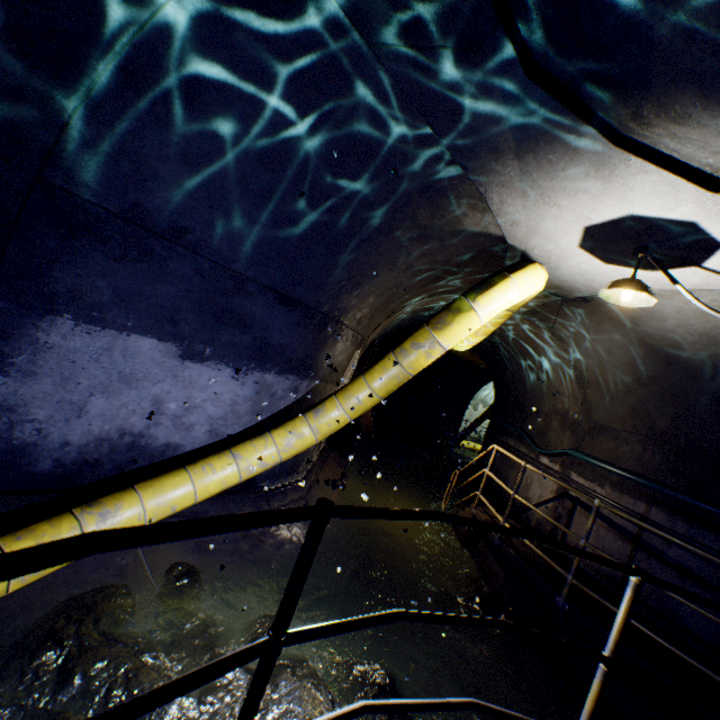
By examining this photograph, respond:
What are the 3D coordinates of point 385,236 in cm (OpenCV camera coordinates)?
(30, -146, 427)

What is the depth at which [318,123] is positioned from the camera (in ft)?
10.0

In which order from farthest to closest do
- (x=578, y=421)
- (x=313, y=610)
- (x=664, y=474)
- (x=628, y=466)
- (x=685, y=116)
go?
1. (x=578, y=421)
2. (x=628, y=466)
3. (x=664, y=474)
4. (x=313, y=610)
5. (x=685, y=116)

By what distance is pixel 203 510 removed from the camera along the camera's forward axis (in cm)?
421

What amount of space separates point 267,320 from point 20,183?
2.26 metres

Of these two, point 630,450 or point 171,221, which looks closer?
point 171,221

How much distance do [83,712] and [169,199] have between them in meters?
3.68

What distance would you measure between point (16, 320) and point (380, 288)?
384cm

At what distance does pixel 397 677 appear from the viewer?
3369mm

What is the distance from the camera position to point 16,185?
8.44ft

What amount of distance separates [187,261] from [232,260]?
1.44 feet

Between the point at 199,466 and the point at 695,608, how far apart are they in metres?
5.03

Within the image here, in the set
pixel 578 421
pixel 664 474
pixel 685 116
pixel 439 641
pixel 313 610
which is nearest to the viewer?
pixel 685 116

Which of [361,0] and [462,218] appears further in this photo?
[462,218]

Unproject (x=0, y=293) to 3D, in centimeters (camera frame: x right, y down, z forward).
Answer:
(-272, -51, 272)

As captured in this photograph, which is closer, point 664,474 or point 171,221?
point 171,221

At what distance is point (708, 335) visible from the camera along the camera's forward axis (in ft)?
13.9

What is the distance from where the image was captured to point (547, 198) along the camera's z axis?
3225mm

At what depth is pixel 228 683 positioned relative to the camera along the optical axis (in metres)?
2.59

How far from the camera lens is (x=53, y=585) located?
9.50ft

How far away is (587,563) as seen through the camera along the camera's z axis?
553cm

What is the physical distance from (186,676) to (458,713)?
3.48 meters

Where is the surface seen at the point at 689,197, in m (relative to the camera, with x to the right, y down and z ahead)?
(2.40, -1.19, 2.63)
